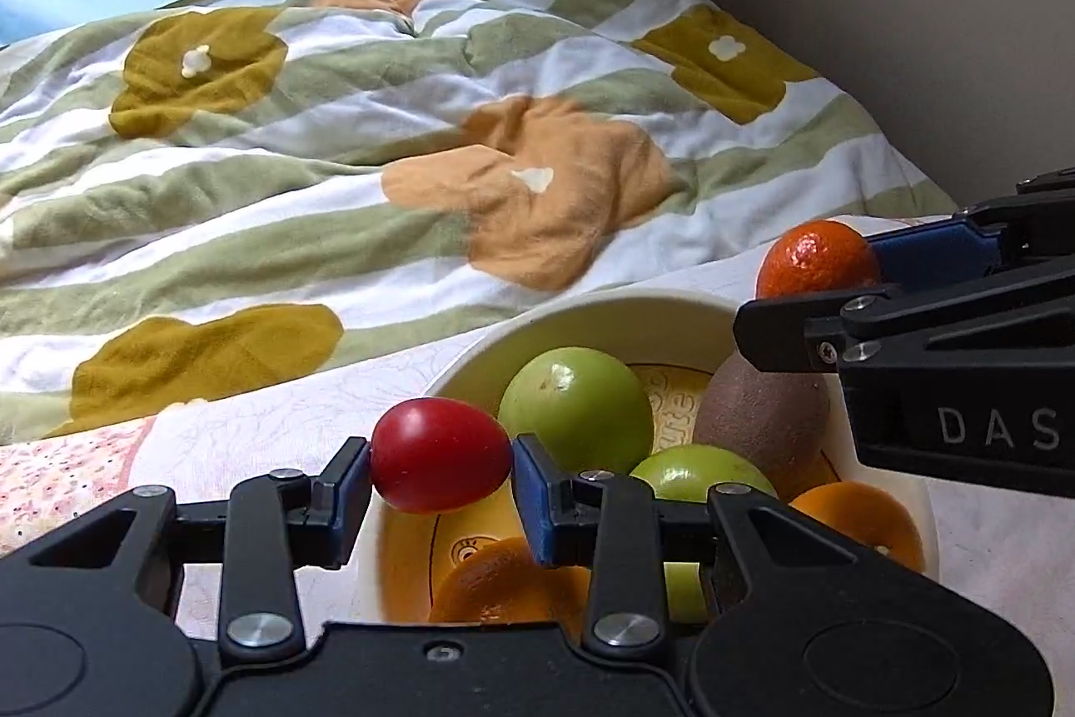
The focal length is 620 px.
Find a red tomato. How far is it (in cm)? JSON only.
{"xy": [436, 452], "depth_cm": 13.6}
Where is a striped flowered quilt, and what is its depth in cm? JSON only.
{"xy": [224, 192], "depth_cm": 61.1}
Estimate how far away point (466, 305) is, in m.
0.498
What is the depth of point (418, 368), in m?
0.281
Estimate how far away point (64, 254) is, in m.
0.580
